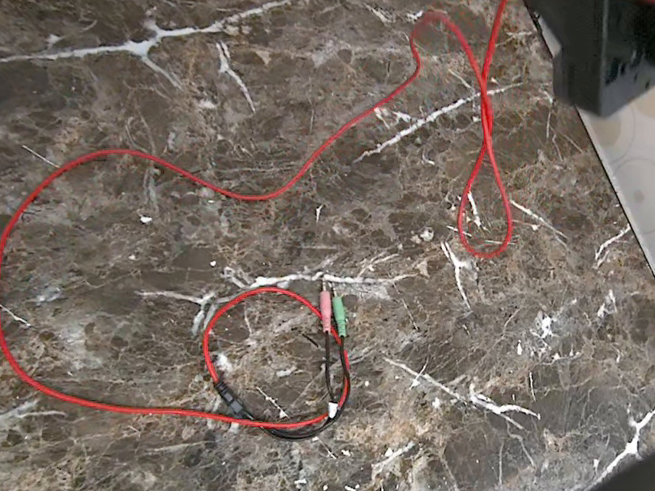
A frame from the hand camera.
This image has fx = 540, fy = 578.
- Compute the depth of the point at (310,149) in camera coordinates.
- Roughly 553 millimetres.
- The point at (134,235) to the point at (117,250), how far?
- Estimated: 17 millimetres.
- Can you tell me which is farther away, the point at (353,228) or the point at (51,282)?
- The farther one is the point at (353,228).
